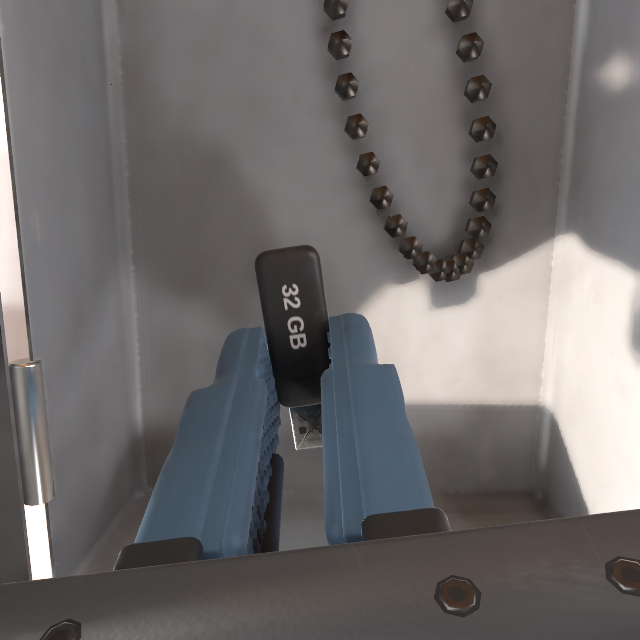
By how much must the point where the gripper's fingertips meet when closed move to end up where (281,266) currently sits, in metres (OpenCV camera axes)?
(-0.006, -0.027, -0.010)

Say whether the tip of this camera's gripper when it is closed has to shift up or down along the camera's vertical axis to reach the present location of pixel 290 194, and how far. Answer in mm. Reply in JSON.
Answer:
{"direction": "up", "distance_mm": 55}

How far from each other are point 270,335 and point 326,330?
0.61 inches

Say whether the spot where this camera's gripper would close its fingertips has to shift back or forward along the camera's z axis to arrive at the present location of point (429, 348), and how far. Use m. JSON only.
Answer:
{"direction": "forward", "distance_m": 0.038}

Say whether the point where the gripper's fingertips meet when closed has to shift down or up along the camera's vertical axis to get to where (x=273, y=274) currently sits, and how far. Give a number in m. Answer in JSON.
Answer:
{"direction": "up", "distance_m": 0.025}

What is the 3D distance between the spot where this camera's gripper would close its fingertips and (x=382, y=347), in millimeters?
47

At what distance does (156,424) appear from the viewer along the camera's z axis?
19.9 cm

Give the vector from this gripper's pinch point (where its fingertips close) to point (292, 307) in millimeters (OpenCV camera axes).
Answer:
(-3, -16, -8)

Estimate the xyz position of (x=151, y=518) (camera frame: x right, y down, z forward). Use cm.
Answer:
(-2.7, 3.2, 8.6)

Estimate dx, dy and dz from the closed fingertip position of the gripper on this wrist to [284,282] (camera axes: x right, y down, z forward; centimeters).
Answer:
(-0.5, -2.3, -0.9)

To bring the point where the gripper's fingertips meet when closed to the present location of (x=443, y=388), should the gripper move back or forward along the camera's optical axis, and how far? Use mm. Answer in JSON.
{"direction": "forward", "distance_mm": 41}

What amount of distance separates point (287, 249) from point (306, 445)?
56 millimetres

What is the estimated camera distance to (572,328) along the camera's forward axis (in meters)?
0.18

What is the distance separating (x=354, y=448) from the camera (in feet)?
0.31

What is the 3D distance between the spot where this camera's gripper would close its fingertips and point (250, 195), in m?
0.07

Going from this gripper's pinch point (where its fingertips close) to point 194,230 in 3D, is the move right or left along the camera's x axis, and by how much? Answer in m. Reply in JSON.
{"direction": "left", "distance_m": 0.038}

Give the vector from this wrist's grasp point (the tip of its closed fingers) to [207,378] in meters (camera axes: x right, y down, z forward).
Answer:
(-0.036, 0.009, 0.042)

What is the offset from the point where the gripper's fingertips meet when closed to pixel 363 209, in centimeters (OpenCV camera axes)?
(1.9, -5.0, 2.9)

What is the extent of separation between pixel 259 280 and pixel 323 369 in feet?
0.10

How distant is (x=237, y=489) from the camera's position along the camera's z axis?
3.58 inches
